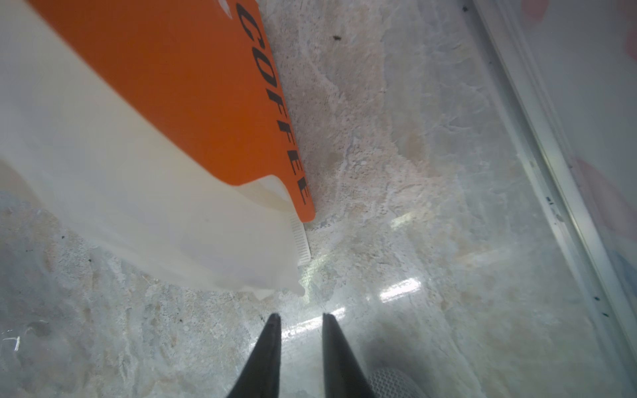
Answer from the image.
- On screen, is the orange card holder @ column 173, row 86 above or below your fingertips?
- The orange card holder @ column 173, row 86 appears above the fingertips in the photo.
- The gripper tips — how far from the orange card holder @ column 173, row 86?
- Around 9.1 centimetres, I'd say.
